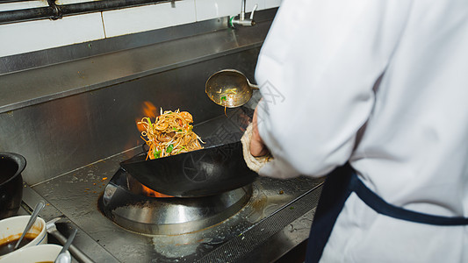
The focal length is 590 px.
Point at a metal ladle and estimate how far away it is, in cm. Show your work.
Pixel: (229, 88)
Opposite edges: (205, 85), (257, 88)
Apparent size = sqrt((257 - 205)**2 + (88 - 85)**2) = 52 px
Actual size ~ 15.2 cm
Distance from the camera = focal length * actual size / apparent size = 590 * 15.2 / 52 = 172.5 cm
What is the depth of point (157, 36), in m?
2.15
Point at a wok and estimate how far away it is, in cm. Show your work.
Pixel: (194, 171)
Opposite edges: (129, 173), (255, 173)
Apparent size = 255 - 129 = 126 px
Actual size ~ 31.3 cm
Distance from the camera = focal length * actual size / apparent size = 590 * 31.3 / 126 = 146.6 cm
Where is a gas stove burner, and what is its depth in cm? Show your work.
Pixel: (165, 209)
Opposite edges: (98, 203), (241, 209)
Apparent size = sqrt((241 - 98)**2 + (209 - 203)**2) = 143 px
Actual size ~ 36.9 cm
Distance from the camera = focal length * actual size / apparent size = 590 * 36.9 / 143 = 152.2 cm
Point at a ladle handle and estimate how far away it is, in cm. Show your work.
Pixel: (31, 221)
Opposite edges: (14, 249), (43, 201)
Apparent size = sqrt((43 - 14)**2 + (249 - 201)**2) = 56 px
Actual size ~ 12.9 cm
Distance from the camera = focal length * actual size / apparent size = 590 * 12.9 / 56 = 135.9 cm
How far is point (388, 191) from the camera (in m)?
1.11
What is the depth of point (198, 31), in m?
2.28
